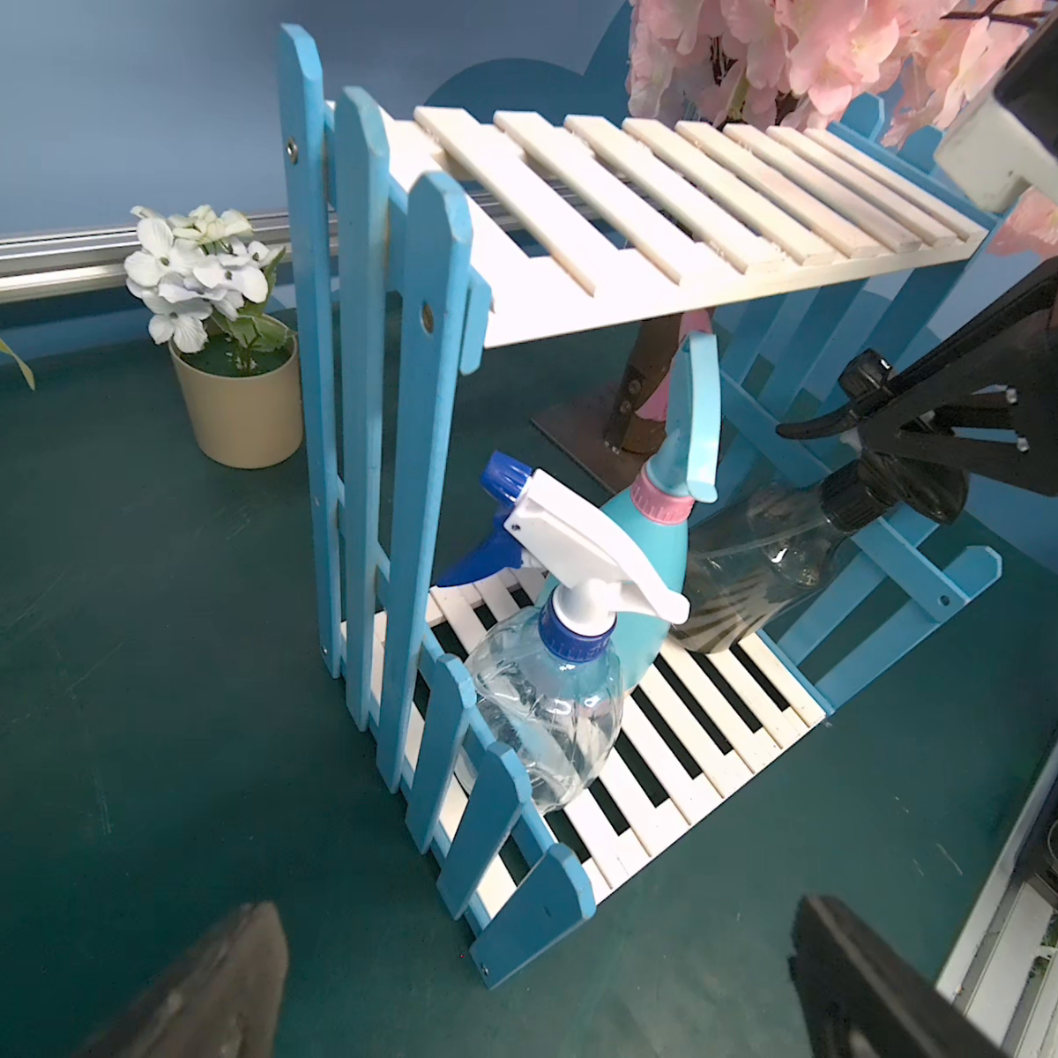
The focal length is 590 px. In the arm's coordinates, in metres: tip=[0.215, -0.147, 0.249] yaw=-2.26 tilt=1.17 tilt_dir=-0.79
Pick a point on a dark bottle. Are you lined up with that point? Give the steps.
Dark bottle: at (756, 559)
Spot straight below the gripper: (426, 1001)
Error right in the image ≈ 0.166 m
Error up in the image ≈ 0.199 m
Image right, in the arm's axes = (cos(yaw), sin(yaw)) = (cos(-2.26), sin(-2.26)) = (-0.636, -0.772)
Image up, in the arm's axes = (-sin(yaw), cos(yaw)) = (0.772, -0.636)
Move = error right × image right + error up × image up = 0.166 × (-0.636, -0.772) + 0.199 × (0.772, -0.636) = (0.048, -0.255) m
Goal = tip + move = (0.215, -0.147) + (0.048, -0.255) = (0.263, -0.402) m
Distance to move = √(0.048² + (-0.255)²) = 0.259 m
Lined up (within 0.02 m)? 0.259 ≥ 0.02, so no
